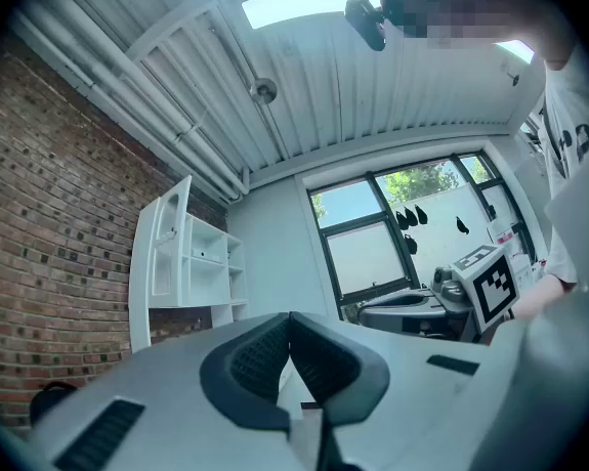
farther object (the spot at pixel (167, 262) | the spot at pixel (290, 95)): The spot at pixel (290, 95).
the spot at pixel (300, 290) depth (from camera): 1.76 metres.
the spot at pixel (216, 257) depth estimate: 1.34 metres.
